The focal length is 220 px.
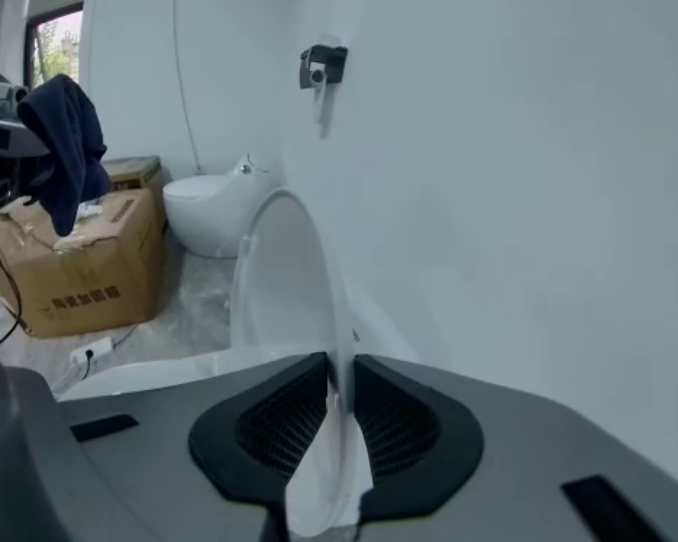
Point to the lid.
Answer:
(289, 281)

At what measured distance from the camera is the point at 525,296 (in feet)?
0.774

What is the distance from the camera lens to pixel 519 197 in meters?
0.220

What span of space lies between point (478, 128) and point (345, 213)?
44.2 cm

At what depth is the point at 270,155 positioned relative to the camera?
1.474 m

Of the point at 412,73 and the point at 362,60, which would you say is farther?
the point at 362,60

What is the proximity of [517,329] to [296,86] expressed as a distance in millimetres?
1276

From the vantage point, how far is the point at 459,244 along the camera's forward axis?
1.042 feet

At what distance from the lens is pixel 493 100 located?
0.208 meters

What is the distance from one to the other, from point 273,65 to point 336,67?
1.099 meters

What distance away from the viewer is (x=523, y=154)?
199 mm

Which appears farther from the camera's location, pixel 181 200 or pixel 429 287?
pixel 181 200

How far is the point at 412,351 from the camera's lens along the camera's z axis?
0.461 m

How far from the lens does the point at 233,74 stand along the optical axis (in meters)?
1.067

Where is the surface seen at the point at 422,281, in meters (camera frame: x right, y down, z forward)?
(0.161, 0.023, 0.408)

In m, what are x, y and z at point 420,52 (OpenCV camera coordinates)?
(0.154, -0.403, 0.277)

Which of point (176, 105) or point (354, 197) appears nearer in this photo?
point (354, 197)

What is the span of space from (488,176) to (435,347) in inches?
12.46
